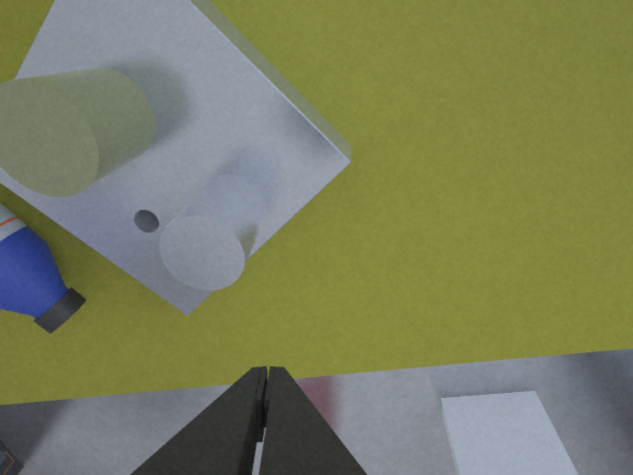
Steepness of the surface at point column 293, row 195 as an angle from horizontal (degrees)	0°
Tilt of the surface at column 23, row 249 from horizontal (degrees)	82°
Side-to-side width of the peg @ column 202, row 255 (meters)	0.037 m
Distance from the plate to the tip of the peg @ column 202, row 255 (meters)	0.051 m
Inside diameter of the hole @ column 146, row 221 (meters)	0.014 m
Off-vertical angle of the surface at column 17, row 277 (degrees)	35°
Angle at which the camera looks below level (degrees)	61°
